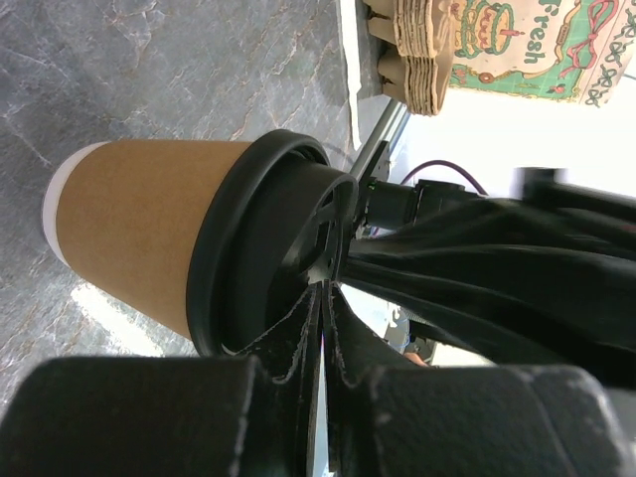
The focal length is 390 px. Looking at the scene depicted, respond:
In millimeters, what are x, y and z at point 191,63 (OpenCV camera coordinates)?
(-69, -92, 200)

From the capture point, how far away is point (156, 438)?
0.031 meters

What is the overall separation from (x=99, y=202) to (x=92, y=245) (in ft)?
0.049

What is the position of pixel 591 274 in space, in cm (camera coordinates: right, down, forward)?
(7.5, 1.0, 10.8)

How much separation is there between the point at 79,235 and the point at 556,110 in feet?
2.368

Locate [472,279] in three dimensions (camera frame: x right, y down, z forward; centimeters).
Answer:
(5.4, 1.5, 14.1)

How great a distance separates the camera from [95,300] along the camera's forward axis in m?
0.180

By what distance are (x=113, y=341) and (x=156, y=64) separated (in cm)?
13.7

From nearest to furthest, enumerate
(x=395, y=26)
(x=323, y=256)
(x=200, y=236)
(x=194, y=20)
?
(x=200, y=236) → (x=323, y=256) → (x=194, y=20) → (x=395, y=26)

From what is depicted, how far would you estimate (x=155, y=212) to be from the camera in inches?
4.48

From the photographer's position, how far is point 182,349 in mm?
248

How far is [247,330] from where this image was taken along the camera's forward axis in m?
0.112

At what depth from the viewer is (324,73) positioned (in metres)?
0.344

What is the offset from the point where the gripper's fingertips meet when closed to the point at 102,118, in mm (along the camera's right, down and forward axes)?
(-92, -70, 14)

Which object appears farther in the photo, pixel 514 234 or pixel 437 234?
pixel 437 234

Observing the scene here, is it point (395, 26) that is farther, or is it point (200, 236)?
point (395, 26)

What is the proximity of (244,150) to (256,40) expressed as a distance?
165mm

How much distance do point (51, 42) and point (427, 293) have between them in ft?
0.551

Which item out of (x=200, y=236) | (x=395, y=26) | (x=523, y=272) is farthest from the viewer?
(x=395, y=26)

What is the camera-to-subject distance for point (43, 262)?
15.3 centimetres

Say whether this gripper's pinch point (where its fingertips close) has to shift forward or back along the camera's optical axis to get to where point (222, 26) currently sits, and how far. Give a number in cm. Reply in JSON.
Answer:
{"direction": "forward", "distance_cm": 6.6}

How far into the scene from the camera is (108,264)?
0.418 ft

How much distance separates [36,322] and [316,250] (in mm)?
119

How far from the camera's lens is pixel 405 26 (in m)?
0.367

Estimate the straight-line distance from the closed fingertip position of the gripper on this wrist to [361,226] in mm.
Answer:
364

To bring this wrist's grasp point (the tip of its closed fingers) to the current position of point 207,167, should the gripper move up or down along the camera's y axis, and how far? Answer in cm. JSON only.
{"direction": "up", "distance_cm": 4.0}

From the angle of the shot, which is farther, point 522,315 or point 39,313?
point 39,313
